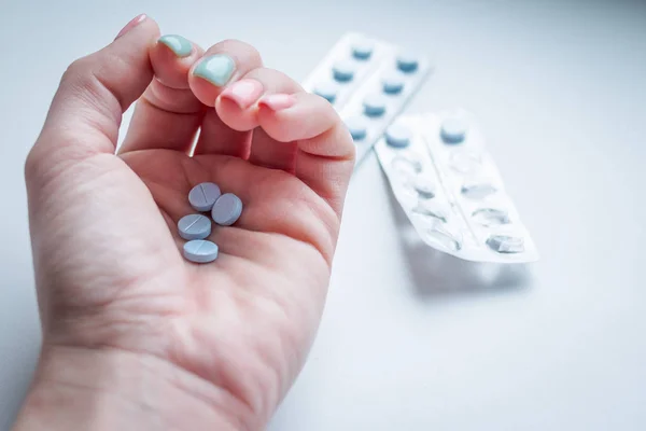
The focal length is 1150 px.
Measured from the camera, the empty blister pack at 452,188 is 41.9cm away.
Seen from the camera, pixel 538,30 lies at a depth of 52.2cm.
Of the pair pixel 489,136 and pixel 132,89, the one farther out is pixel 489,136.
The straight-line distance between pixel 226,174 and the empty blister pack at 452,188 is 10.0cm.
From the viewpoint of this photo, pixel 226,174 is 35.6cm away.
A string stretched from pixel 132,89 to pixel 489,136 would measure 16.4cm.
